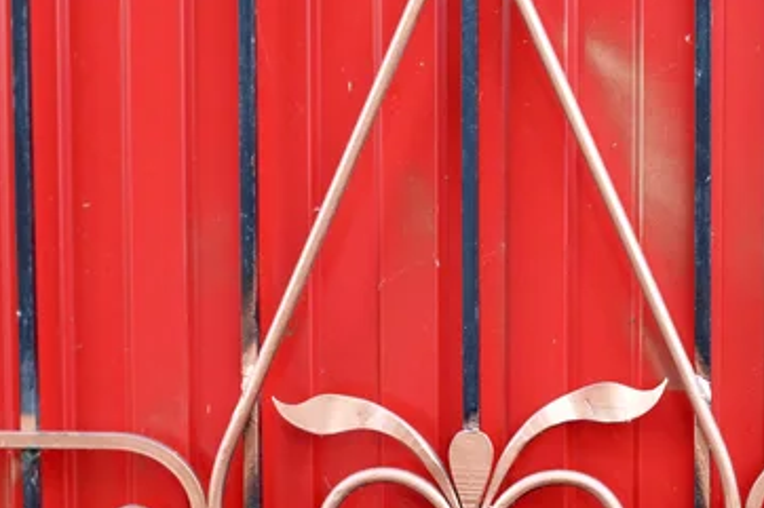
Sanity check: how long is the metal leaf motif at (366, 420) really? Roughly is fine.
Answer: about 0.14 m
